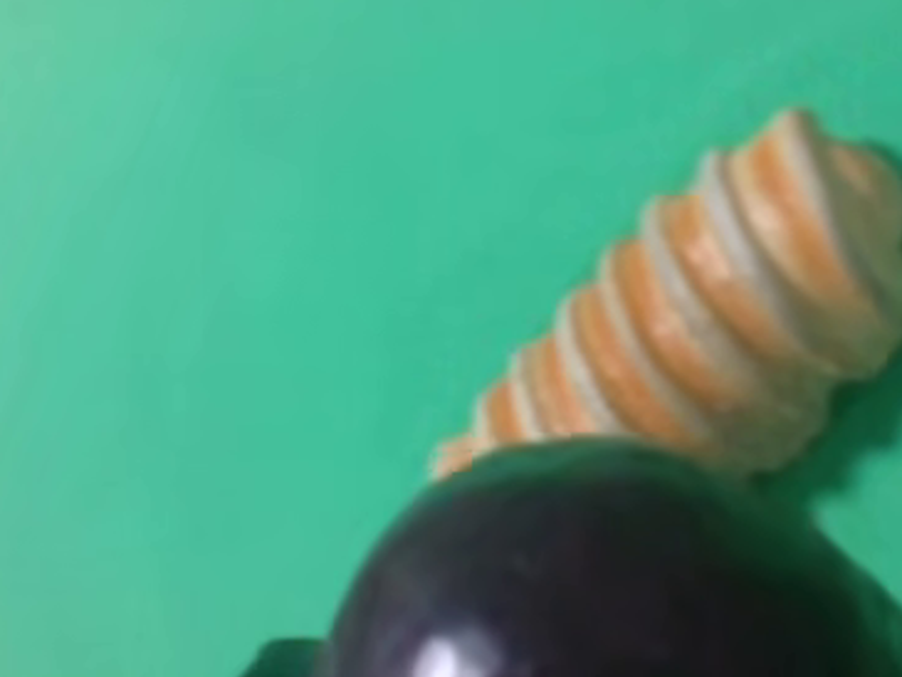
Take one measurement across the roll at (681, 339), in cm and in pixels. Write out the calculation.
Actual size ≈ 5.9 cm
Opposite edges: (602, 264), (800, 451)
Size in pixels = sqrt((800 - 602)^2 + (451 - 264)^2) = 272 px
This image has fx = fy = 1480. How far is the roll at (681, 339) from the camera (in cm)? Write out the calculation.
Depth = focal length * actual size / size in pixels = 1480 * 5.9 / 272 = 32.1 cm
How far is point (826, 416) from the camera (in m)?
0.32
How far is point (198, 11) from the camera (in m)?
0.55
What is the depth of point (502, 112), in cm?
41.9
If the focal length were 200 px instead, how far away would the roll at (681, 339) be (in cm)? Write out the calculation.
Depth = focal length * actual size / size in pixels = 200 * 5.9 / 272 = 4.3 cm
